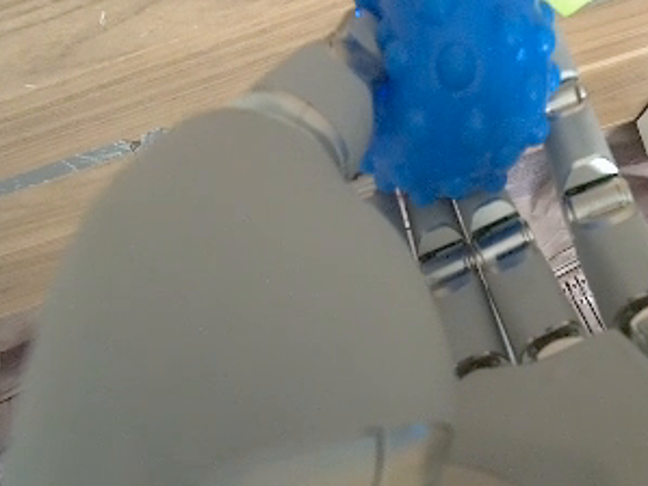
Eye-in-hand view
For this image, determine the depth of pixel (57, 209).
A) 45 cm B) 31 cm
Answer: A) 45 cm
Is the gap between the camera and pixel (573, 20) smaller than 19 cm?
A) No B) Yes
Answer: A) No
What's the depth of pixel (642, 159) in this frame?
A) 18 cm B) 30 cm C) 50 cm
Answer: C) 50 cm
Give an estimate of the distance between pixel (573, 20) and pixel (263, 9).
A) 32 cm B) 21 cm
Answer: B) 21 cm
